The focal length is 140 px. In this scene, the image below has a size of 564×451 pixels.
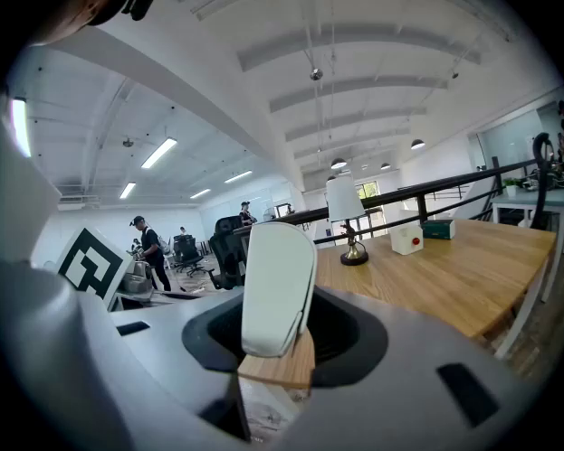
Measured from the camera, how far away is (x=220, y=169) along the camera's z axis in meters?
4.914

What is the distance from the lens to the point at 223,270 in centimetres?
144.0

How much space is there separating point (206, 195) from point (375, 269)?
22.948ft

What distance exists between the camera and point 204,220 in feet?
19.921

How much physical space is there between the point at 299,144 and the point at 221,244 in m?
4.545

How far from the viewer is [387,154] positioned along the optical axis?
4792 millimetres

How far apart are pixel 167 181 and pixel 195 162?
68.19 inches

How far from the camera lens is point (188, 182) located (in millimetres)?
5128

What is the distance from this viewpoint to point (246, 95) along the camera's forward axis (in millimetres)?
1713

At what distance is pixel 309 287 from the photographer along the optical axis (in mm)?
72

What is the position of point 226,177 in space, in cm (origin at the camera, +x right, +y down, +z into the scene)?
(-241.1, -208.4, 553.9)

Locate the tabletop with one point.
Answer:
(444, 265)

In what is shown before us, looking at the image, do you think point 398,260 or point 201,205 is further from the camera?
point 201,205

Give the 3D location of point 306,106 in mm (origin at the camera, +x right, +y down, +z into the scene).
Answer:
(627, -3073, 2805)

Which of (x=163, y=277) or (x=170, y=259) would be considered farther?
(x=170, y=259)

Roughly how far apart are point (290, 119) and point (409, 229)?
13.510 feet

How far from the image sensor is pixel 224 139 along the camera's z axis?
340.1 centimetres

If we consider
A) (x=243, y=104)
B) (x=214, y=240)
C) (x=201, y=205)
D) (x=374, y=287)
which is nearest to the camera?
(x=374, y=287)
